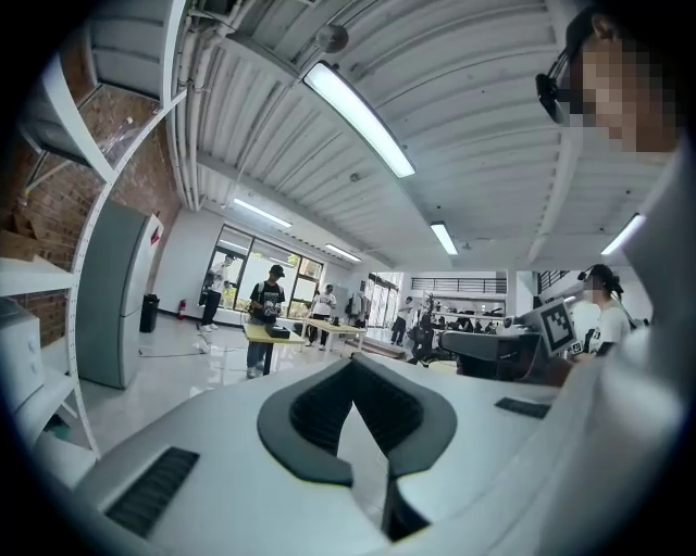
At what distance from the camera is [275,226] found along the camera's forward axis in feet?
13.774

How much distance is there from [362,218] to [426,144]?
73.13 inches

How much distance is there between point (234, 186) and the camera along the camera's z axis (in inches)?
92.64

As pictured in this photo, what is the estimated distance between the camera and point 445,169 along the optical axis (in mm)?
1555

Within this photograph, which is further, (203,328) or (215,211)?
(215,211)

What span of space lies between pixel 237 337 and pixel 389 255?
444.5cm

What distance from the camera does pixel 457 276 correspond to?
188.50 inches

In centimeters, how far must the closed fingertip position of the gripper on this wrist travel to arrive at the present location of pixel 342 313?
577.6

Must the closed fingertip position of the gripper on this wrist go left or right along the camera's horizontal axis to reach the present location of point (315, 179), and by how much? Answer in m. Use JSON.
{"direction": "left", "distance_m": 0.527}

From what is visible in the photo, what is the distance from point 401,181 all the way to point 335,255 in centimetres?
411.8

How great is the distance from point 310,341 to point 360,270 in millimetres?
2686

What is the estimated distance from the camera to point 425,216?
2.343 m

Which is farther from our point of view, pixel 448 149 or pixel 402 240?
pixel 402 240

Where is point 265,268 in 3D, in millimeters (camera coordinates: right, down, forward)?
(-2521, -208, 4547)

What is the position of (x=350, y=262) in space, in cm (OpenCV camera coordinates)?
(-1.4, -46.8, 563.0)

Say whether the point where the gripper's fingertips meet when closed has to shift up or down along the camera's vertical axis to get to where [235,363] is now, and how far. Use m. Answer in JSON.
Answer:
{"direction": "down", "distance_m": 1.223}

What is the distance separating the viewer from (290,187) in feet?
8.000

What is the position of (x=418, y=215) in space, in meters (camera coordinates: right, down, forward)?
(0.970, -0.876, 2.211)

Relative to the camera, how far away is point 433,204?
2206mm

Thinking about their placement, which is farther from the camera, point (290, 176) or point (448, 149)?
point (290, 176)

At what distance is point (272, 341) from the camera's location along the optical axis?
1426 mm

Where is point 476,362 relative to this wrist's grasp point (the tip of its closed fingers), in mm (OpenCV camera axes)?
(151, 57, 55)

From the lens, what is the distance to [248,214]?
368.8cm

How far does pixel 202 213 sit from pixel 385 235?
441.9cm

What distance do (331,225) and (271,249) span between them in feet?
7.689

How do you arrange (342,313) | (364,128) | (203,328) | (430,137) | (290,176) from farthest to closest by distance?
(342,313) → (203,328) → (290,176) → (430,137) → (364,128)

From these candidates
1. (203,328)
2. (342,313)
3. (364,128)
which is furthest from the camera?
(342,313)
